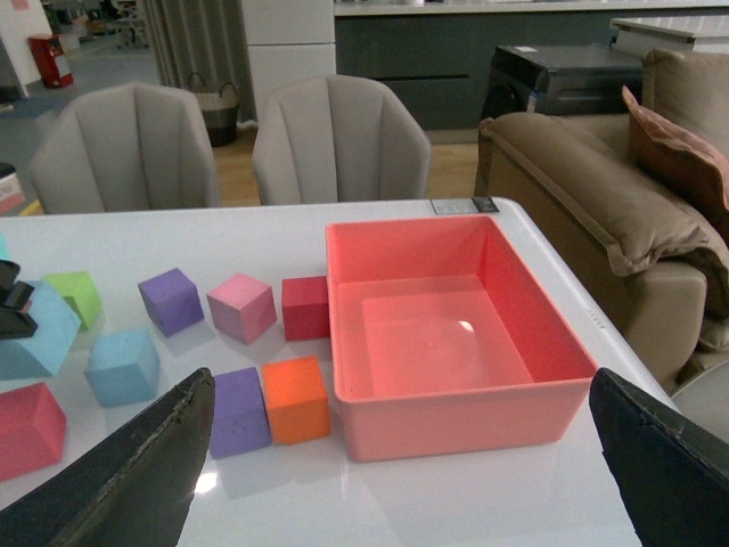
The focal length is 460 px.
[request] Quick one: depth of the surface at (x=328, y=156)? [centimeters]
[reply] 117.6
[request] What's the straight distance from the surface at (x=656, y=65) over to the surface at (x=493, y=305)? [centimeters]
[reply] 136.6
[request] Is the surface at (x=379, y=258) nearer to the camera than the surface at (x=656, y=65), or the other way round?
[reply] surface at (x=379, y=258)
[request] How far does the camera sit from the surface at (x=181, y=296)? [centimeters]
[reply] 58.7
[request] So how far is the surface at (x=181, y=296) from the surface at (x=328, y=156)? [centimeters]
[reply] 69.5
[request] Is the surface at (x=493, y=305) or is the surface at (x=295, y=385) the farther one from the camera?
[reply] surface at (x=493, y=305)
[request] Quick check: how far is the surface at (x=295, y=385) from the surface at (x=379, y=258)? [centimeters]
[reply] 27.7
